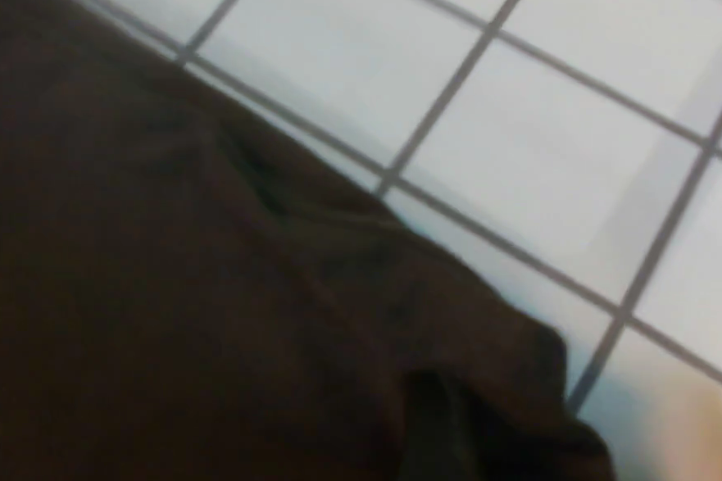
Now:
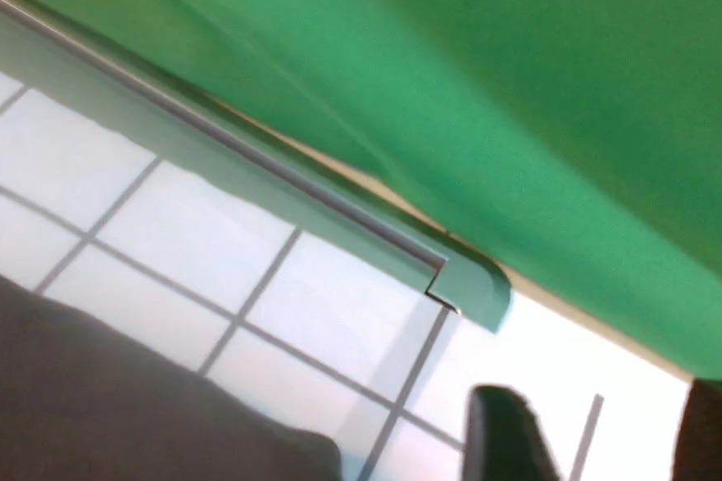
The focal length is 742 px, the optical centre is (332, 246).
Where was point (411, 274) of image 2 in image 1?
out of view
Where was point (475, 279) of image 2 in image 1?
out of view
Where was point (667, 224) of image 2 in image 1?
out of view
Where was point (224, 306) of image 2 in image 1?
[476, 12]
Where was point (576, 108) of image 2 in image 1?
out of view
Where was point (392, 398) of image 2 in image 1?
[706, 134]
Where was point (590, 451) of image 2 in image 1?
out of view
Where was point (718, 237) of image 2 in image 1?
out of view
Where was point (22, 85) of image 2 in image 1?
out of view
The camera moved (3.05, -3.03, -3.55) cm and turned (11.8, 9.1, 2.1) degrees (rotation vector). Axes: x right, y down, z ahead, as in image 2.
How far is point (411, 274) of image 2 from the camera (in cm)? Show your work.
In image 1: out of view, so can't triangulate
Depth ≈ 20.2 cm
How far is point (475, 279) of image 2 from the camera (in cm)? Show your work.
In image 1: out of view, so can't triangulate
Depth ≈ 20.3 cm
